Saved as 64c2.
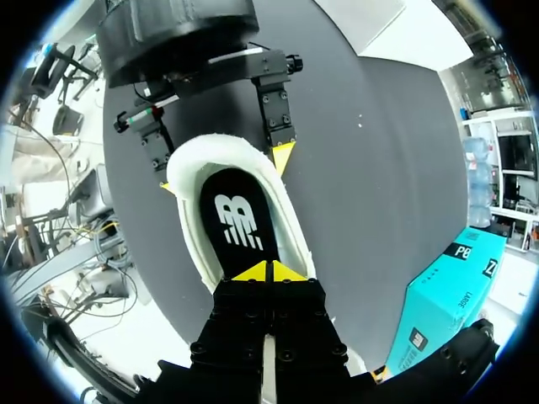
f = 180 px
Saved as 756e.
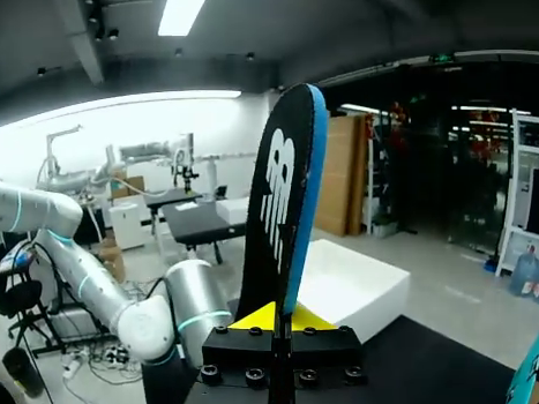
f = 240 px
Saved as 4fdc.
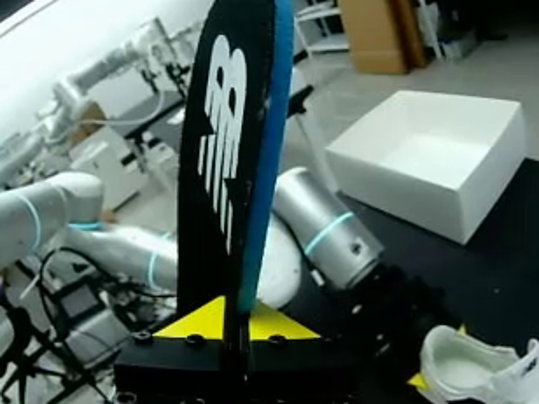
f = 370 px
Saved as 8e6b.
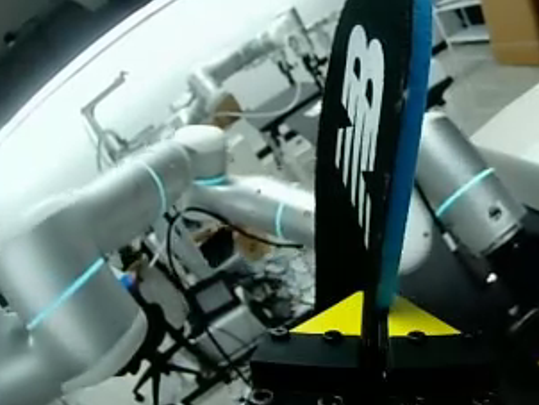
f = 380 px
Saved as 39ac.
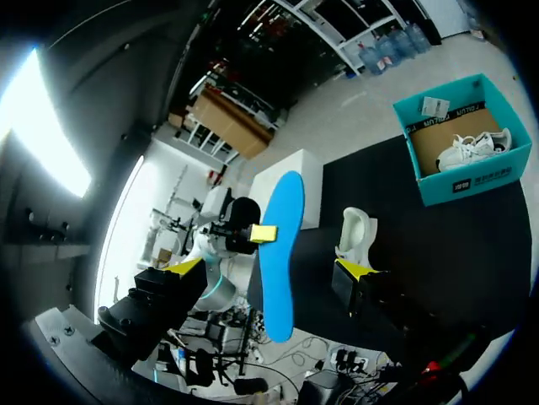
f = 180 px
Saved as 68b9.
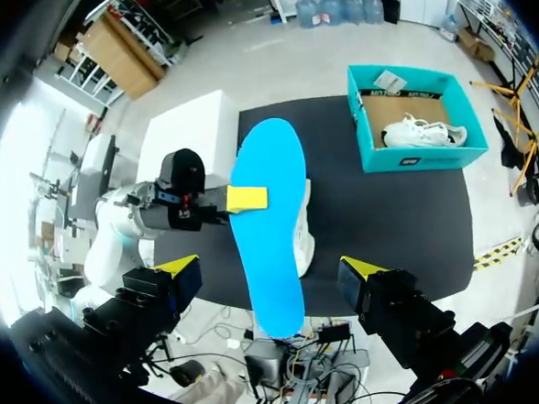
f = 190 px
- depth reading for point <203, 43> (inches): 90.5
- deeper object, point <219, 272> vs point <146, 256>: point <146, 256>
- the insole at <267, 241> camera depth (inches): 7.7
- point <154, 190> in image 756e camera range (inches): 158.9
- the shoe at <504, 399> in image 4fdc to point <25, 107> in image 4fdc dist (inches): 193.8
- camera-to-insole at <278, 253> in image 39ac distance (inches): 9.3
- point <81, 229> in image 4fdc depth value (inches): 24.3
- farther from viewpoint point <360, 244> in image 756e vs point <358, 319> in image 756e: point <360, 244> in image 756e
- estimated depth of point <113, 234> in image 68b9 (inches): 9.8
